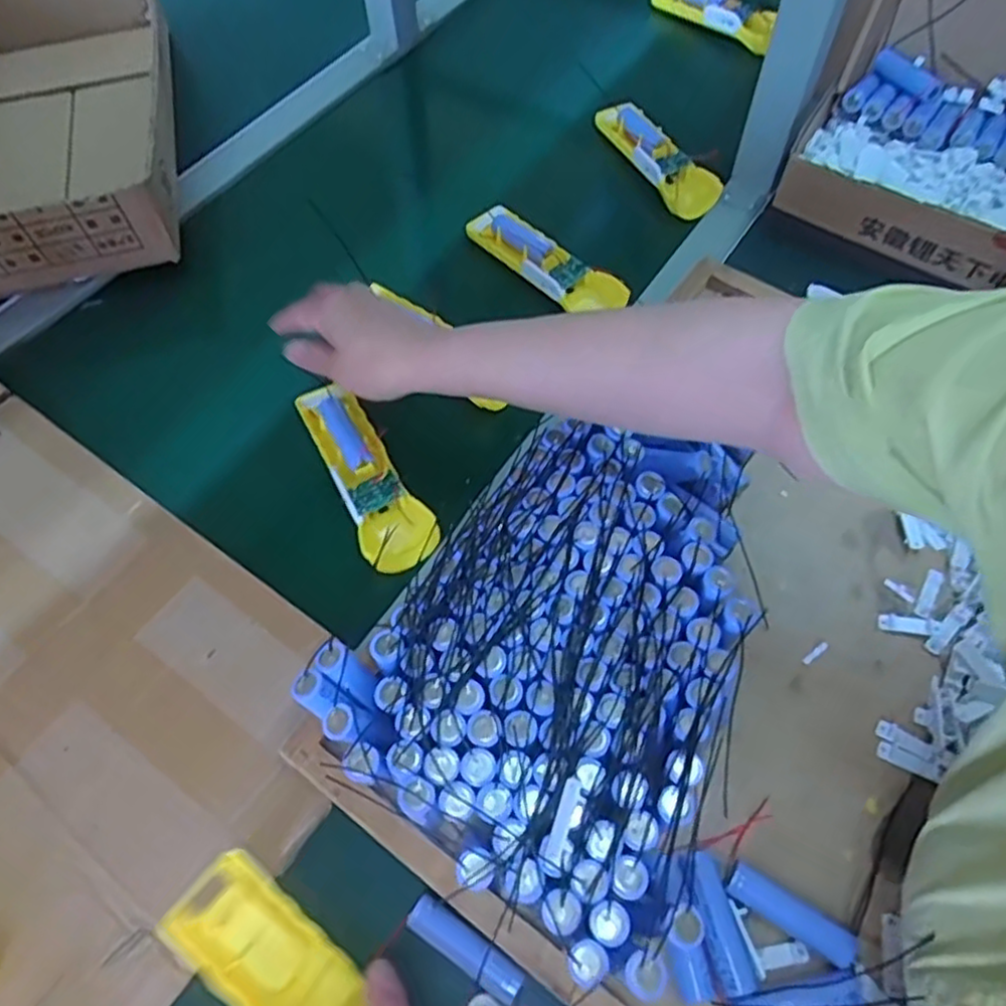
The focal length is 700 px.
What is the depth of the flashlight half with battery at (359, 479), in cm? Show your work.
Endpoints: (329, 385), (412, 569)
Actual size ≈ 14.3 cm
Size in pixels = sqrt((412 - 329)^2 + (569 - 385)^2) = 202 px
Depth = focal length * actual size / size in pixels = 700 * 14.3 / 202 = 49.6 cm
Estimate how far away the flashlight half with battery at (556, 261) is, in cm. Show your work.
Endpoints: (475, 217), (621, 308)
Actual size ≈ 14.5 cm
Size in pixels = sqrt((621 - 475)^2 + (308 - 217)^2) = 172 px
Depth = focal length * actual size / size in pixels = 700 * 14.5 / 172 = 59.0 cm
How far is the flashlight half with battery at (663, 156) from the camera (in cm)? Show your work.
Endpoints: (598, 111), (710, 210)
Actual size ≈ 13.9 cm
Size in pixels = sqrt((710 - 598)^2 + (210 - 111)^2) = 149 px
Depth = focal length * actual size / size in pixels = 700 * 13.9 / 149 = 65.3 cm
